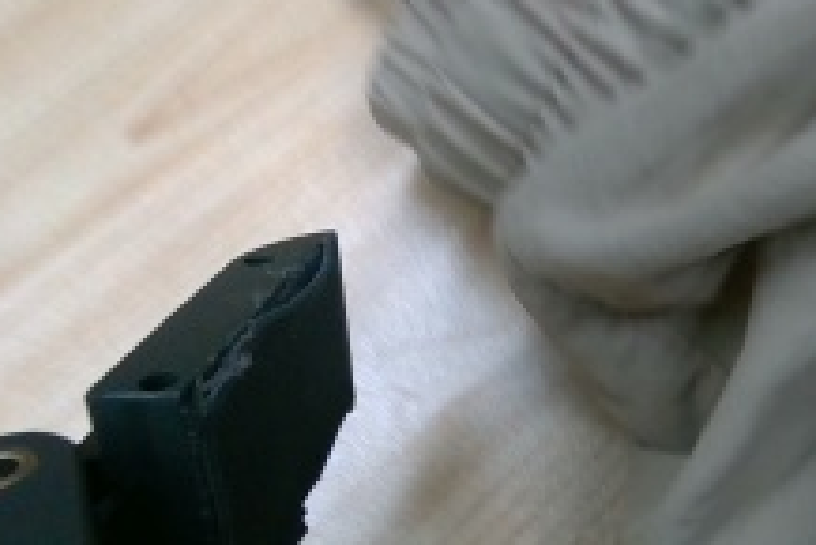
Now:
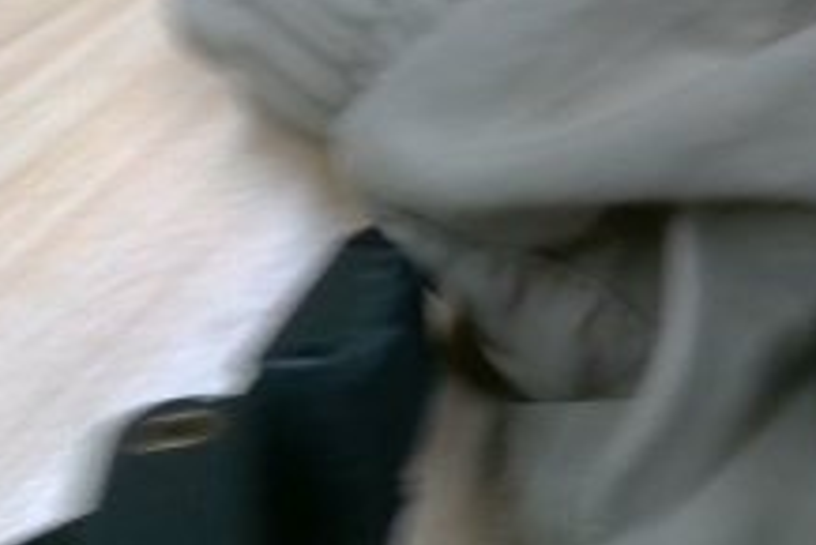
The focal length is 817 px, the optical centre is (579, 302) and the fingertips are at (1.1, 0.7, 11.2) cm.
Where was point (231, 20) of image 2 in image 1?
[422, 106]
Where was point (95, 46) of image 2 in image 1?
[299, 104]
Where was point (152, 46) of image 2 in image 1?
[346, 107]
